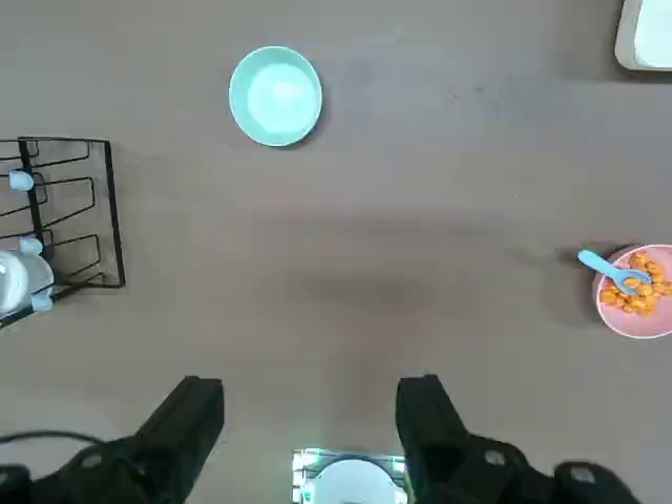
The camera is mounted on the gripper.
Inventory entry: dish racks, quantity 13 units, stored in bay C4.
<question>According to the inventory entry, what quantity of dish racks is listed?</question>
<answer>13 units</answer>
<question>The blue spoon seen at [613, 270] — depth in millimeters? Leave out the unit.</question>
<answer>532</answer>
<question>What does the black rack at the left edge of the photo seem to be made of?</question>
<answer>Metal wire</answer>
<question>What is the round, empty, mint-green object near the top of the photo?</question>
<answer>A bowl or dish</answer>
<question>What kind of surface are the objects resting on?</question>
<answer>A plain grey flat surface</answer>
